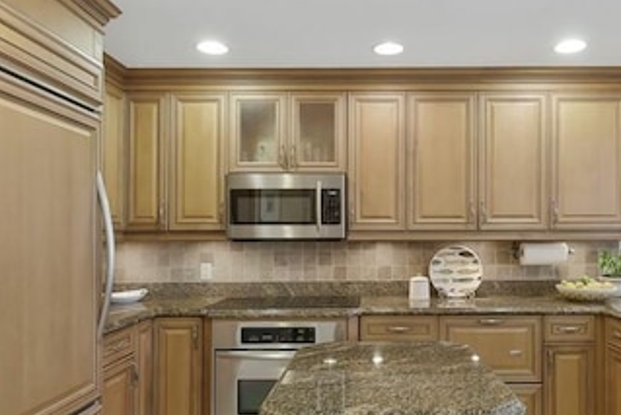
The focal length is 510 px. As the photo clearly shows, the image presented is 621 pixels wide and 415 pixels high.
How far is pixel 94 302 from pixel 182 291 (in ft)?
5.06

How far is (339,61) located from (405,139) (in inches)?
26.9

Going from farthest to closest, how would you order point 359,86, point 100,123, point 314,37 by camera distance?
point 359,86 > point 314,37 > point 100,123

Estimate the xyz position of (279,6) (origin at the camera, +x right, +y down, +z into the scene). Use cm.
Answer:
(-13, -99, 264)

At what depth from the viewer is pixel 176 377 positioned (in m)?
3.22

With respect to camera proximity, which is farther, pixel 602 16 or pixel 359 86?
pixel 359 86

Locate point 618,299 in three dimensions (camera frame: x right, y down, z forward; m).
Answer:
(2.13, 0.63, 3.26)

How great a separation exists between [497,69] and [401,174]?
3.22 feet

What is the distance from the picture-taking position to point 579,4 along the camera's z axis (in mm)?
2458

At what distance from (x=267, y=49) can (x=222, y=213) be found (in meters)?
1.14

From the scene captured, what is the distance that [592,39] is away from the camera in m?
2.90

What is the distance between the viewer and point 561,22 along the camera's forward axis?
2.67 meters

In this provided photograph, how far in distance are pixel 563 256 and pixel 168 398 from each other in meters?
2.83

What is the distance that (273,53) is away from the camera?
334cm

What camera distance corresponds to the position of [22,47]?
199cm

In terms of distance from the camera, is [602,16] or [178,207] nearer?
[602,16]

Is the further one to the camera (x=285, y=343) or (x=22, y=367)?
(x=285, y=343)

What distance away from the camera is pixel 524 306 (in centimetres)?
310

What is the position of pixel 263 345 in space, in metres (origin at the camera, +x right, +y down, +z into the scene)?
(-0.26, 0.85, 3.14)

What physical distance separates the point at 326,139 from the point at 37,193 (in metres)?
1.99

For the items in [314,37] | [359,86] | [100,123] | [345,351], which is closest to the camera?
[345,351]

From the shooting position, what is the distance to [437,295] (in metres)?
3.66

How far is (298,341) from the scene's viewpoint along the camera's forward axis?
10.3 feet
